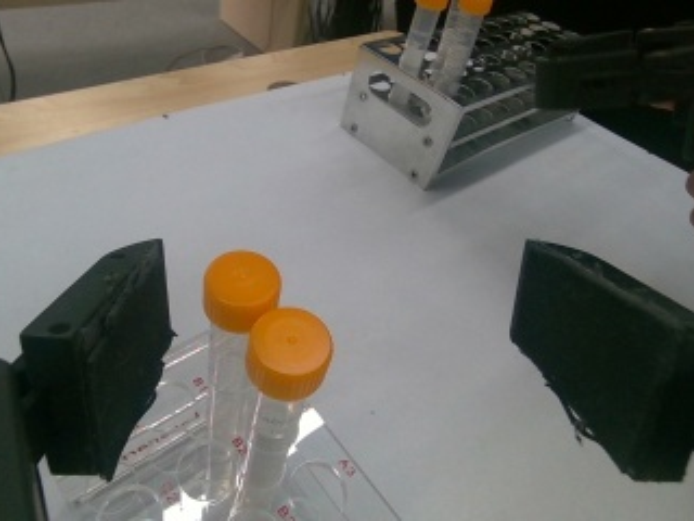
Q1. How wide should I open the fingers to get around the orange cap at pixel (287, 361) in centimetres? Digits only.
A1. 2.0

